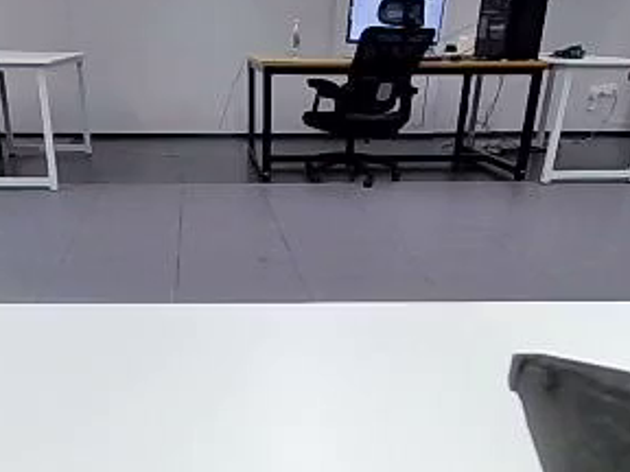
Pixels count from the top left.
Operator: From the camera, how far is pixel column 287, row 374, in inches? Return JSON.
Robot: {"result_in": 13}
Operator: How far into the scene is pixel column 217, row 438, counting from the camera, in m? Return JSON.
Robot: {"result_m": 0.27}
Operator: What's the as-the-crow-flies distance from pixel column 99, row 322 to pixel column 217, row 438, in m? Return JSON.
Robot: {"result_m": 0.13}
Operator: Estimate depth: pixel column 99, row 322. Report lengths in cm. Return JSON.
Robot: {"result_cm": 36}
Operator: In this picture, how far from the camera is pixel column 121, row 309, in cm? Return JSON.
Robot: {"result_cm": 38}
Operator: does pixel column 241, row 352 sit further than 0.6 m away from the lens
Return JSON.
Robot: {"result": false}
